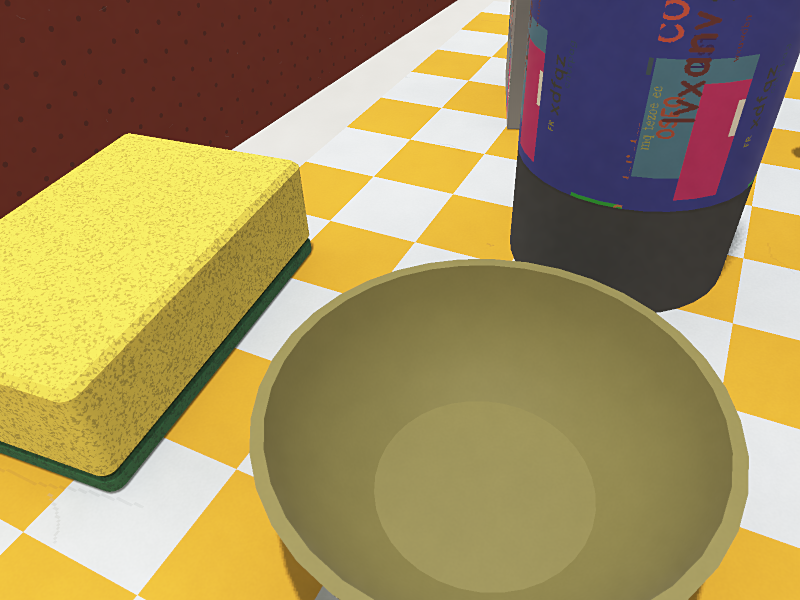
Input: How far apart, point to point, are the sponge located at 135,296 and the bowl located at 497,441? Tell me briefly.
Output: 10.3 cm or so.
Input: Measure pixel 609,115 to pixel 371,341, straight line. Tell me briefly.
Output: ~8.9 cm
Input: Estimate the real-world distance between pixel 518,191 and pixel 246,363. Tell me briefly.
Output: About 10.8 cm.
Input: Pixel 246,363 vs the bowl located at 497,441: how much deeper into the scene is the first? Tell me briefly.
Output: By about 3.1 cm.
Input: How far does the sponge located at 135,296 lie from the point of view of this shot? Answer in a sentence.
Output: I'd say 17.4 cm.
